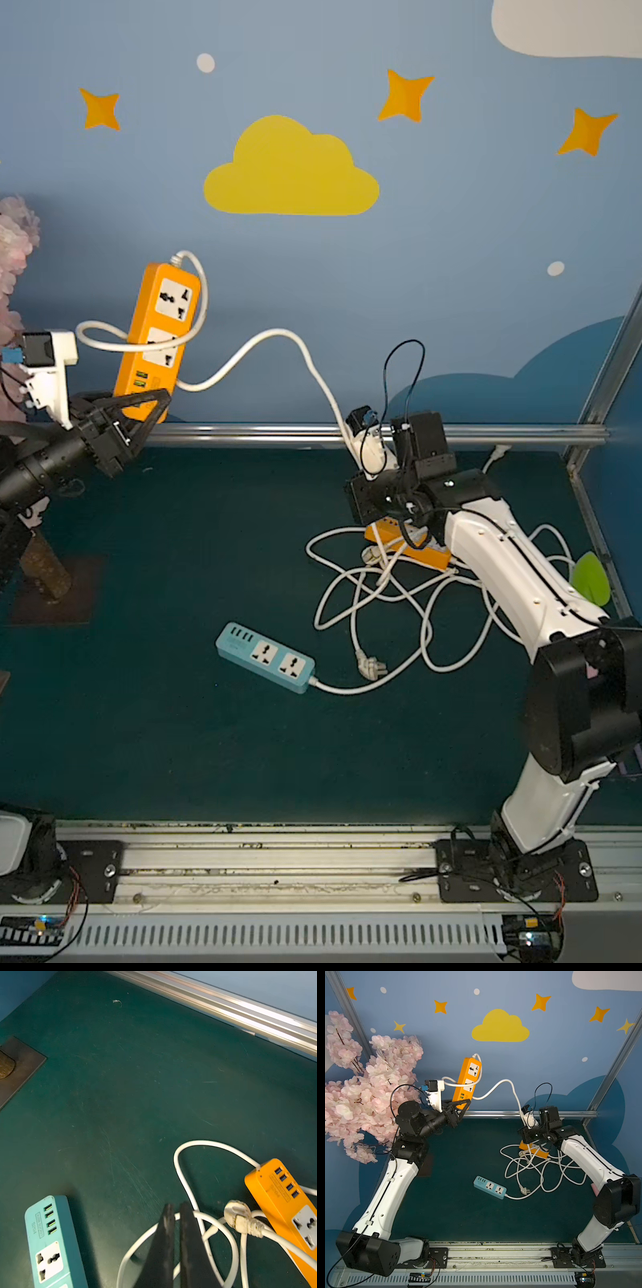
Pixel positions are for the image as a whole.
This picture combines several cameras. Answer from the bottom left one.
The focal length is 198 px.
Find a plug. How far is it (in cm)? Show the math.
Location: (237, 1216)
Endpoints: (235, 1230), (252, 1213)
Span in the image = sqrt((252 - 235)^2 + (1230 - 1213)^2) = 24 px
Physical span: about 2.9 cm
Distance from the camera = focal length * physical span / span in the image = 198 * 2.9 / 24 = 23.9 cm
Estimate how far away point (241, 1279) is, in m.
0.26
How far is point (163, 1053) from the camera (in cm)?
42.6
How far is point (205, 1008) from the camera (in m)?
0.37
